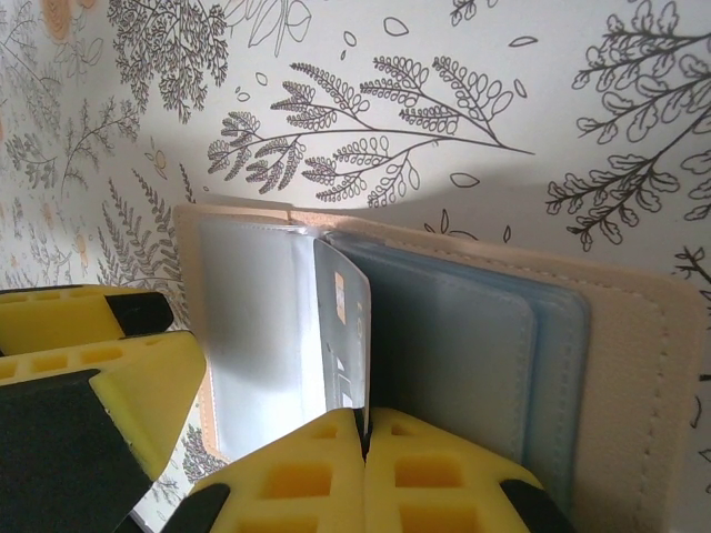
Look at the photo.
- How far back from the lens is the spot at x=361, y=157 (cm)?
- I'd estimate 10.8 centimeters.
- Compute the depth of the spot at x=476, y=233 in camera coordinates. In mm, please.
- Estimated at 92 millimeters.
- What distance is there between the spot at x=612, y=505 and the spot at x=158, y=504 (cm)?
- About 27.7 centimeters apart.
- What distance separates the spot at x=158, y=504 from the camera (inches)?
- That's 10.6 inches.
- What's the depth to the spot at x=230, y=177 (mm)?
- Its depth is about 146 millimeters.
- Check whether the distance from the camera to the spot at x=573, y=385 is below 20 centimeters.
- yes
